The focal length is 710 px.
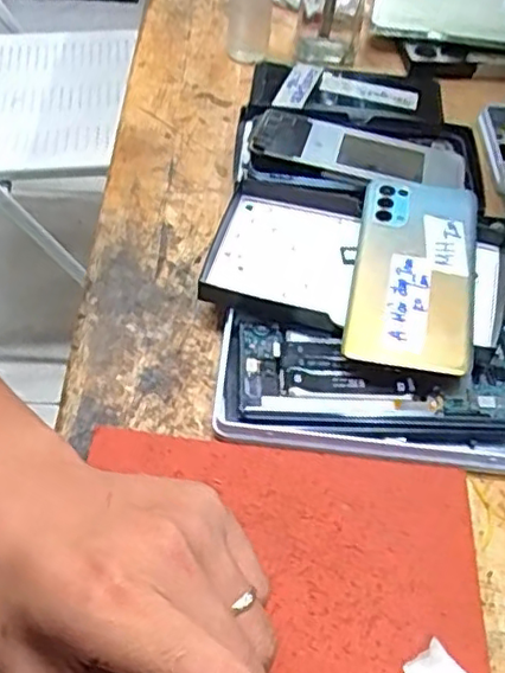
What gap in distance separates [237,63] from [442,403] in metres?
0.370

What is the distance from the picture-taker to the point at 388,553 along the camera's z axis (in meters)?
0.351

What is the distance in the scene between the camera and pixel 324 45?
643mm

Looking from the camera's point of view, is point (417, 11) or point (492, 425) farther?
point (417, 11)

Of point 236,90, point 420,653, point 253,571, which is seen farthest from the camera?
point 236,90

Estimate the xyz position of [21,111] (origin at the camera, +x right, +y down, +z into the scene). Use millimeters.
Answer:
(-333, -321, 1052)

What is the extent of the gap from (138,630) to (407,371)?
9.63 inches

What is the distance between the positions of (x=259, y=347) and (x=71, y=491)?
191 millimetres

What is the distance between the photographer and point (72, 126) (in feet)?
3.405

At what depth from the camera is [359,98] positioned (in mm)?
603

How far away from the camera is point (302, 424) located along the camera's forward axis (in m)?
0.390

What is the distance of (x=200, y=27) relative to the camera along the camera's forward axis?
65.3 cm

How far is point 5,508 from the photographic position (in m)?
0.244

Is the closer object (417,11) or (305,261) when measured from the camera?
(305,261)

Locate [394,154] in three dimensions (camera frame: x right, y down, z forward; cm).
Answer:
(10.5, -13.4, 56.2)

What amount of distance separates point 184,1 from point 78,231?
781 mm

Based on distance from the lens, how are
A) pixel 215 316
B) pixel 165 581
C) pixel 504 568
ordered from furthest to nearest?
1. pixel 215 316
2. pixel 504 568
3. pixel 165 581

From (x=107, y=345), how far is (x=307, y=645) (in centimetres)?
20.8

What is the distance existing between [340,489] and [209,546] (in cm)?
14.7

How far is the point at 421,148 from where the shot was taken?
22.26 inches

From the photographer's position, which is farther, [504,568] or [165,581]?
[504,568]

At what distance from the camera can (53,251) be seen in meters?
1.053

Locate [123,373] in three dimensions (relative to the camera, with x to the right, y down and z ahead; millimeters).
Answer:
(-76, 22, 416)
